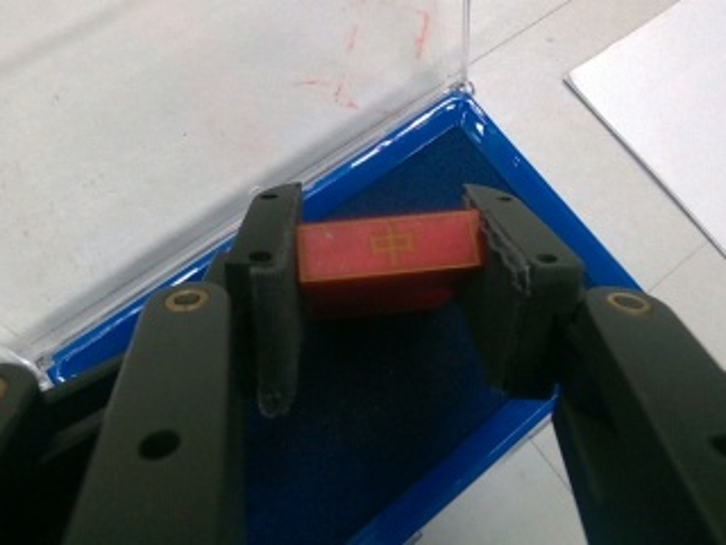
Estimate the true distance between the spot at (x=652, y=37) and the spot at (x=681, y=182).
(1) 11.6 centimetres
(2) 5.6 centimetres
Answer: 2
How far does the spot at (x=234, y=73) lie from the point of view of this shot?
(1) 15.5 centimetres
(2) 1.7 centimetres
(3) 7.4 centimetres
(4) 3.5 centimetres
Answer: 1
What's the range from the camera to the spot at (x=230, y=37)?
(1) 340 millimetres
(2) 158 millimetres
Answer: 2
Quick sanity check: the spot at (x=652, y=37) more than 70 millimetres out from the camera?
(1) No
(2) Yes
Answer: 2
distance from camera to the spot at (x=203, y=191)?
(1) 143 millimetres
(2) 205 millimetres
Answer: 1
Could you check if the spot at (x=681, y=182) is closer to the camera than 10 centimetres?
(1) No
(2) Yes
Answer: 1
